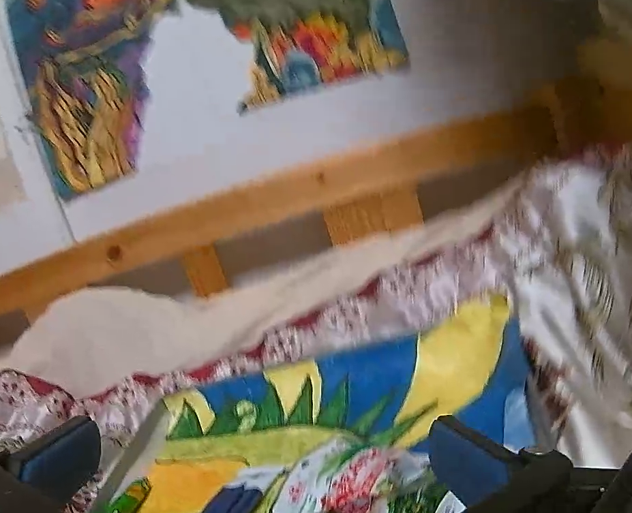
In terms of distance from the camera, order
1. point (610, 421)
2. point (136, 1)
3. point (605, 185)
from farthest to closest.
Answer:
point (136, 1) > point (605, 185) > point (610, 421)

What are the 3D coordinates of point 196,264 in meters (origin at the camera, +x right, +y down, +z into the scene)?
(-0.153, 0.010, 0.641)

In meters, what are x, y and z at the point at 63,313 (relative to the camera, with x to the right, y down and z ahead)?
(-0.330, 0.071, 0.607)

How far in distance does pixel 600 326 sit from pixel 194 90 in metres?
0.556

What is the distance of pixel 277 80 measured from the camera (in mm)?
646

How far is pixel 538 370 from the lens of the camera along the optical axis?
0.341m

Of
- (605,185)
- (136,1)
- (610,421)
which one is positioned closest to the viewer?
(610,421)

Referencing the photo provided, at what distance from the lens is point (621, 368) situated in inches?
12.15

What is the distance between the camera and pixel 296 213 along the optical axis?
628mm

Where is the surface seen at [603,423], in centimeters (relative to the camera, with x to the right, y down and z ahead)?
(19.9, 10.8, 29.3)

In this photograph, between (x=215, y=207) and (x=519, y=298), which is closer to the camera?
(x=519, y=298)

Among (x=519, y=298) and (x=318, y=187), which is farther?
(x=318, y=187)

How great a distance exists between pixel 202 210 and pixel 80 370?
255 millimetres

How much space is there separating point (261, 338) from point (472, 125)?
1.195 ft

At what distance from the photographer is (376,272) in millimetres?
543

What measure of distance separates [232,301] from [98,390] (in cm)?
20.0

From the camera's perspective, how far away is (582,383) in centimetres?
33.1

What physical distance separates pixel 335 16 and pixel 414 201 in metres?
0.265

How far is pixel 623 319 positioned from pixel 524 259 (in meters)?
0.140

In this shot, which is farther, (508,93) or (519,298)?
(508,93)

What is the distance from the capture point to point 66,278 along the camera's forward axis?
0.644 m

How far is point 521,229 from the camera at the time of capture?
1.611ft

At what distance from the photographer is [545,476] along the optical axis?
0.078 metres
